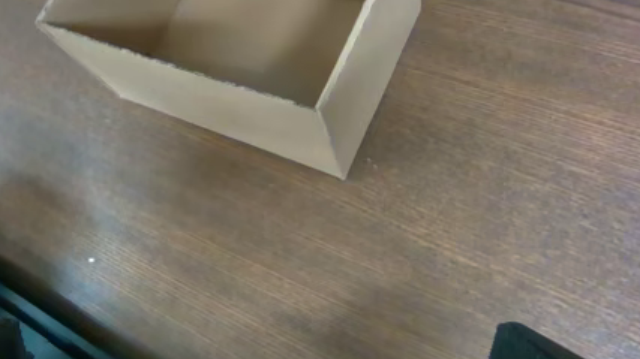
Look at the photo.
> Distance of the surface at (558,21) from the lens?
approx. 33 cm
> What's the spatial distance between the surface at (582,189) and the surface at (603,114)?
approx. 5 cm
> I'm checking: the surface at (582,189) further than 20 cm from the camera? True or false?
true
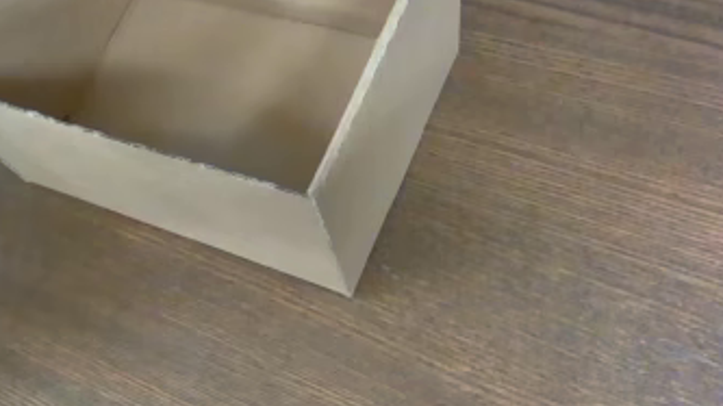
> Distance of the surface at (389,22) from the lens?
approx. 25 cm
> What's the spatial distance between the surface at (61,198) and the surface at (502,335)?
approx. 23 cm
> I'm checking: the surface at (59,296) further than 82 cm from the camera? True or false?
false
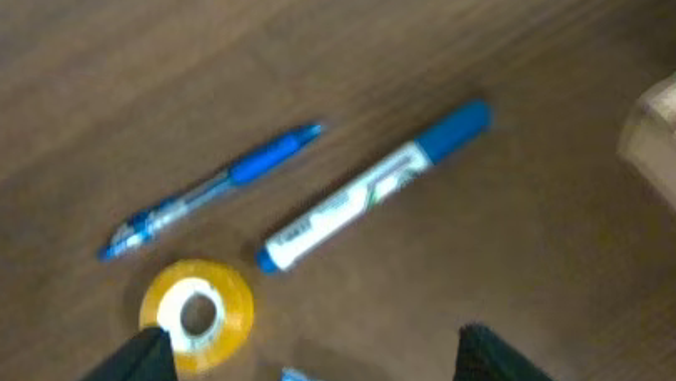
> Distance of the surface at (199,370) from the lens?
approx. 28 cm
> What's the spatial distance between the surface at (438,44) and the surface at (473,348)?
approx. 23 cm
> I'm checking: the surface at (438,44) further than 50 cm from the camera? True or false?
false
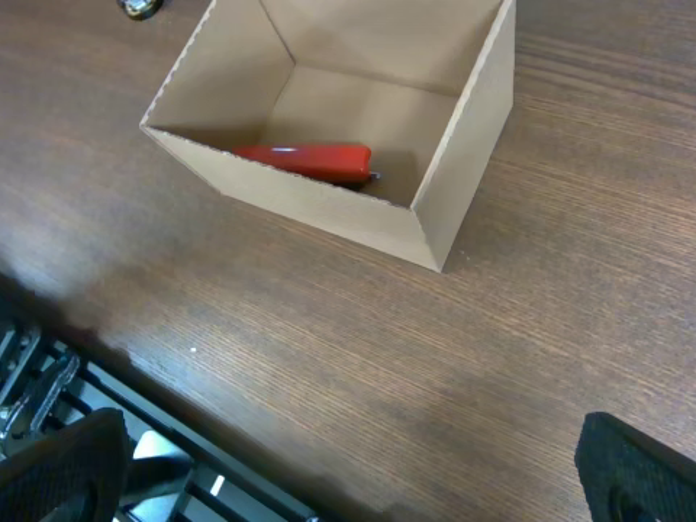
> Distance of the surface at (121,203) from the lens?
approx. 42 cm
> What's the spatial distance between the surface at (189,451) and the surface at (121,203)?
approx. 23 cm
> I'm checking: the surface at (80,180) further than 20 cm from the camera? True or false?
true
